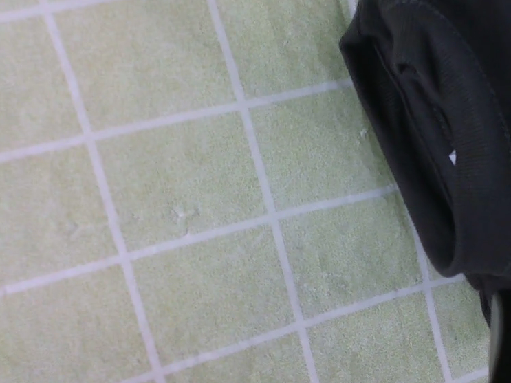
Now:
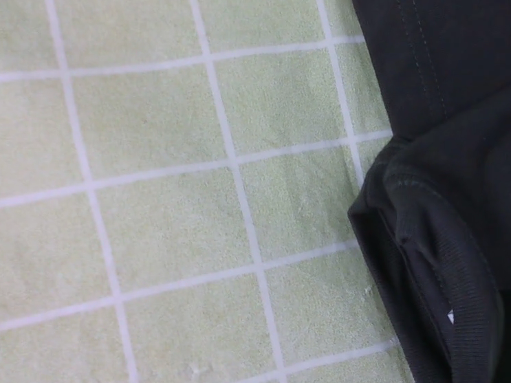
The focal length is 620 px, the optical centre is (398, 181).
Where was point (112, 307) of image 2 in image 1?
[84, 147]
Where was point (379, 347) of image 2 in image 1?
[375, 193]
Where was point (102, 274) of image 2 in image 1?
[69, 109]
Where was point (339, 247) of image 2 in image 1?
[331, 85]
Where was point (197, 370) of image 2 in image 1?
[182, 214]
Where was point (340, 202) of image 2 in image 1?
[331, 35]
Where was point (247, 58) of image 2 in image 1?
out of view
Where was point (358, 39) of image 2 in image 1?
out of view
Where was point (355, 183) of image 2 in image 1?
[348, 15]
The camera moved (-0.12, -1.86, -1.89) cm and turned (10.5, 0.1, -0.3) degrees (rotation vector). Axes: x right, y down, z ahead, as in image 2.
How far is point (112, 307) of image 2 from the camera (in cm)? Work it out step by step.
Same point in image 1: (84, 147)
Lens distortion: small
With the camera's turn undone = (84, 147) rotated by (-10.5, -0.1, 0.3) degrees = (80, 259)
Shift in y = 259 - 307 = -48 px
Pixels from centre = 259 - 181 = 78 px
Depth = (focal length · move down - pixels from centre · move ahead) / shift = (620 · (-1.86) - 78 · (-1.89)) / (-48) = (-1153.2 - (-147.42)) / (-48) = -1005.78 / (-48) = 21.0 cm
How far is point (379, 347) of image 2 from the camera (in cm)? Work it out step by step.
Same point in image 1: (375, 193)
Lens distortion: small
With the camera's turn undone = (375, 193) rotated by (-10.5, -0.1, 0.3) degrees = (373, 308)
Shift in y = 308 - 347 = -39 px
Pixels from centre = 308 - 181 = 127 px
Depth = (focal length · move down - pixels from centre · move ahead) / shift = (620 · (-1.86) - 127 · (-1.89)) / (-39) = (-1153.2 - (-240.03)) / (-39) = -913.17 / (-39) = 23.4 cm
